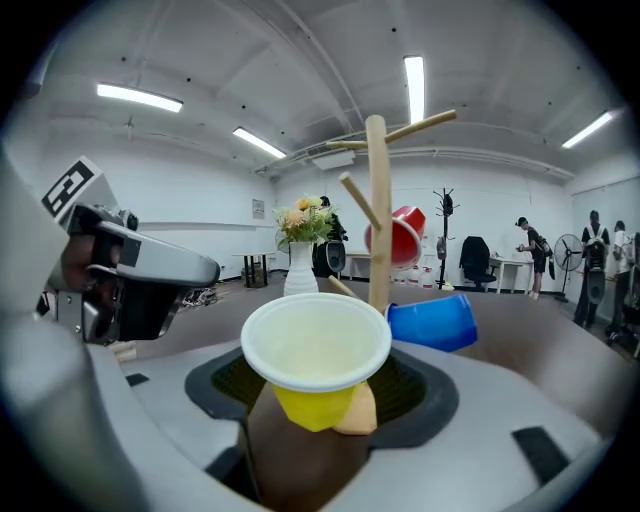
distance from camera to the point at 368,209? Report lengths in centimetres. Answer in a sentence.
The camera sees the point at 368,209 at a depth of 12 centimetres.
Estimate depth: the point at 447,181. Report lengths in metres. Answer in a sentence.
The estimated depth of the point at 447,181 from the camera is 2.26 metres.
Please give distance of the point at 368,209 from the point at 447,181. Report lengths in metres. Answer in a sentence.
Measured in 3D, the distance from the point at 368,209 to the point at 447,181 is 3.65 metres.
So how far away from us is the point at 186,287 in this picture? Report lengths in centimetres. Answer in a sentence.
Measured from the camera, the point at 186,287 is 9 centimetres away.
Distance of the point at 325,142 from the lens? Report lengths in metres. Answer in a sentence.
The point at 325,142 has a depth from the camera of 2.42 metres.
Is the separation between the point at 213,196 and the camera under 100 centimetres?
No.
